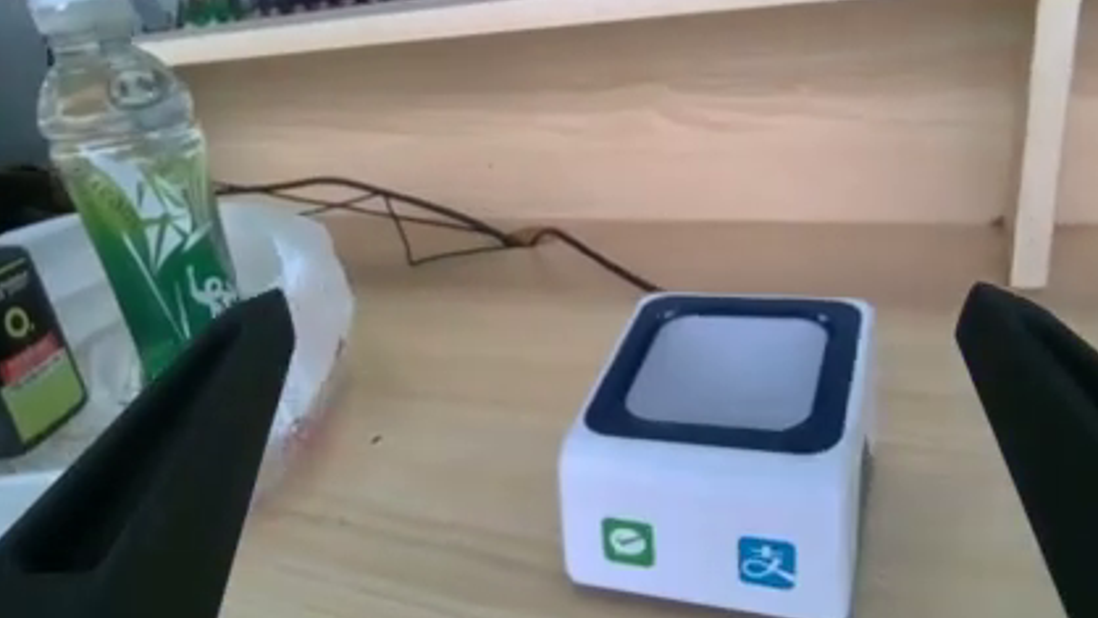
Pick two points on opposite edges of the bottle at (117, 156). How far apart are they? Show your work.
True size ~ 6.3 cm
Edge pixels: (64, 179), (195, 124)
Size in the image = sqrt((195 - 64)**2 + (179 - 124)**2) = 142 px
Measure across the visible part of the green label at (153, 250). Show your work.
True size ~ 5.6 cm
Edge pixels: (105, 268), (218, 226)
Size in the image = sqrt((218 - 105)**2 + (268 - 226)**2) = 121 px
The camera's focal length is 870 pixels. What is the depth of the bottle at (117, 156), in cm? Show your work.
Distance from the camera = focal length * true size / size in the image = 870 * 6.3 / 142 = 38.6 cm
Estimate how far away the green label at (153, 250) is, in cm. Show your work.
Distance from the camera = focal length * true size / size in the image = 870 * 5.6 / 121 = 40.3 cm
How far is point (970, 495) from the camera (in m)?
0.334
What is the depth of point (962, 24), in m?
0.523
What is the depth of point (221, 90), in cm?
76.7
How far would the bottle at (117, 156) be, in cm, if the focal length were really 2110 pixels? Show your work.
Distance from the camera = focal length * true size / size in the image = 2110 * 6.3 / 142 = 93.6 cm
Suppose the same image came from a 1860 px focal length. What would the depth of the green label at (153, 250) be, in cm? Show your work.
Distance from the camera = focal length * true size / size in the image = 1860 * 5.6 / 121 = 86.1 cm
